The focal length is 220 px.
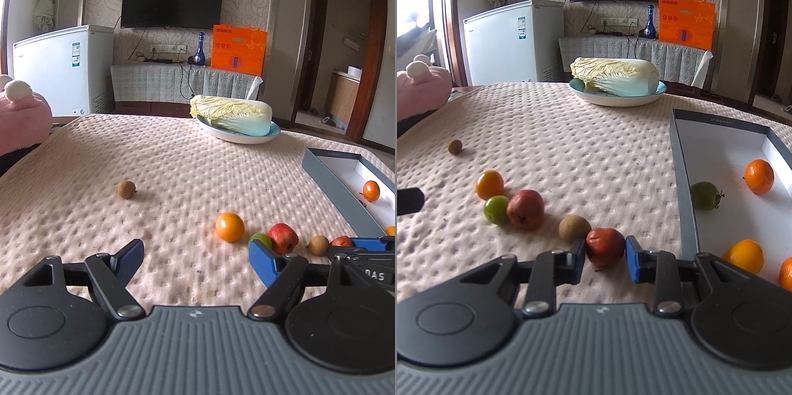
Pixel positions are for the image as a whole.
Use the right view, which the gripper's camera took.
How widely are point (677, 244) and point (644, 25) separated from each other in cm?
214.9

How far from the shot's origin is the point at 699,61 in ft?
4.229

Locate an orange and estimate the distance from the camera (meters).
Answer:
(489, 185), 0.214 meters

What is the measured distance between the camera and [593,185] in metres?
0.243

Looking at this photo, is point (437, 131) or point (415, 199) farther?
point (437, 131)

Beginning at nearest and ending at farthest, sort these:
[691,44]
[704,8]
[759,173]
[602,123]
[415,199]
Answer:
[415,199], [759,173], [602,123], [704,8], [691,44]

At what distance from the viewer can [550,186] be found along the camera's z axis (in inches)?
9.58

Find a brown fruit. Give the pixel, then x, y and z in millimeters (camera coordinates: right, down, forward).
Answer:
[574,228], at (-15, 24, 175)

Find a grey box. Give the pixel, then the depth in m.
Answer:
(687,194), 0.174 m

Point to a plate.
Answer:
(618, 100)

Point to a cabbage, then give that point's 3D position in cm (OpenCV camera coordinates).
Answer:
[616, 76], at (4.0, -23.3, 38.8)

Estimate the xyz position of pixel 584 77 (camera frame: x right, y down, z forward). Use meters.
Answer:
(-0.025, -0.258, 0.436)

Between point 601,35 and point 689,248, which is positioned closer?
point 689,248

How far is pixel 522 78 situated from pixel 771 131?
1926 mm

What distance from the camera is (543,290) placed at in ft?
0.220

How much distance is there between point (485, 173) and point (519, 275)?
16.7 centimetres

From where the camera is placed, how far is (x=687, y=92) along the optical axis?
4.949 feet

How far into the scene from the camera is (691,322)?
0.049 metres

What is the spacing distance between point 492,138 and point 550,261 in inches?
12.23

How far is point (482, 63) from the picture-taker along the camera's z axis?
1663 millimetres

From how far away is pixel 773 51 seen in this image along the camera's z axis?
6.120 feet

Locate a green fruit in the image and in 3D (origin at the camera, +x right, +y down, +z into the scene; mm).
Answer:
(705,195), at (103, -1, 193)

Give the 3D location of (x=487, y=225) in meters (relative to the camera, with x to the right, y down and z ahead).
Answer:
(-0.105, 0.028, 0.204)
